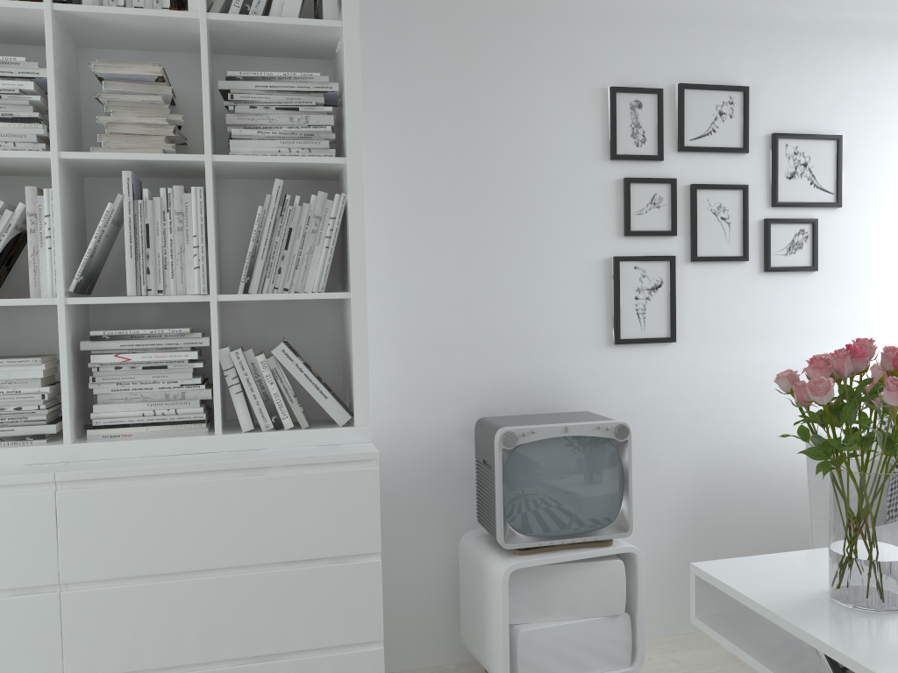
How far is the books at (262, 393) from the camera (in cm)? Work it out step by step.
Endpoints: (247, 349), (278, 429)
Real span ≈ 24.7 cm
Apparent span = √((278 − 247)² + (429 − 349)²) = 86 px
Focal length ≈ 780 px
Distance = focal length × real span / apparent span = 780 × 24.7 / 86 = 224.0 cm
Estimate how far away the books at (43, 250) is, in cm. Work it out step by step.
Endpoints: (42, 190), (46, 297)
Real span ≈ 29.7 cm
Apparent span = √((46 − 42)² + (297 − 190)²) = 107 px
Distance = focal length × real span / apparent span = 780 × 29.7 / 107 = 216.5 cm
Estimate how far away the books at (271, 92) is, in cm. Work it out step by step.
Endpoints: (218, 90), (339, 94)
Real span ≈ 34.9 cm
Apparent span = √((339 − 218)² + (94 − 90)²) = 121 px
Distance = focal length × real span / apparent span = 780 × 34.9 / 121 = 225.0 cm
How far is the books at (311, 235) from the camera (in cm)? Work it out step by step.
Endpoints: (322, 192), (297, 292)
Real span ≈ 30.7 cm
Apparent span = √((322 − 297)² + (292 − 192)²) = 103 px
Distance = focal length × real span / apparent span = 780 × 30.7 / 103 = 232.5 cm
